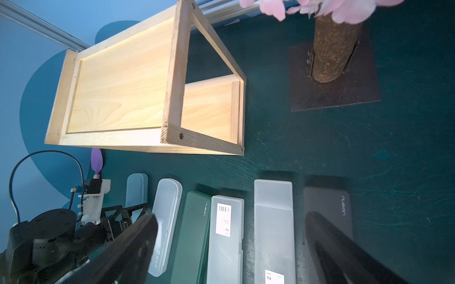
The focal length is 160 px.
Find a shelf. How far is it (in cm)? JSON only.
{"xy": [118, 86], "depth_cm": 24.8}
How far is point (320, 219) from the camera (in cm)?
8.5
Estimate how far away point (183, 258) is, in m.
0.366
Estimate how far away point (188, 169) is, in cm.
42.7
